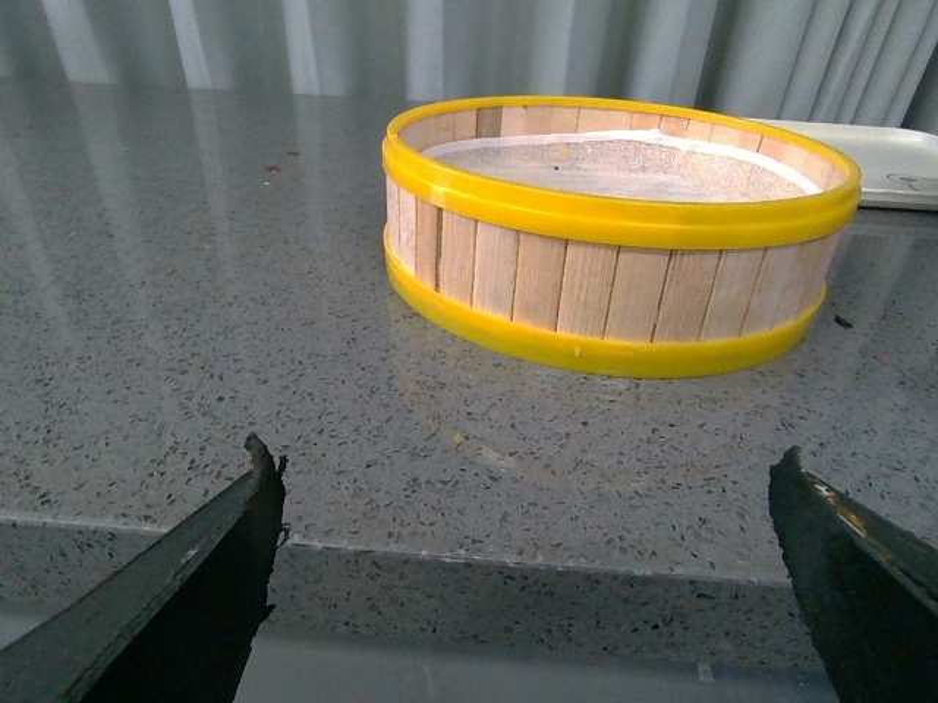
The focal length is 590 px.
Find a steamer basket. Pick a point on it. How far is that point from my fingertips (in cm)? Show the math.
Where the fingertips would meet: pixel (519, 483), depth ≈ 10.2 cm
Steamer basket: pixel (581, 281), depth ≈ 20.9 cm
Forward = object depth − fingertip depth = 20.9 − 10.2 = 10.7 cm
Right of the fingertips ≈ 3.1 cm
Down from the fingertips ≈ -4.9 cm
Total distance = √(forward² + right² + down²) = √(10.7² + 3.1² + (-4.9)²) = 12.2 cm
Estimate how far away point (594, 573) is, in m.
0.15
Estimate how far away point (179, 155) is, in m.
0.48
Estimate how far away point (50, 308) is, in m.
0.25
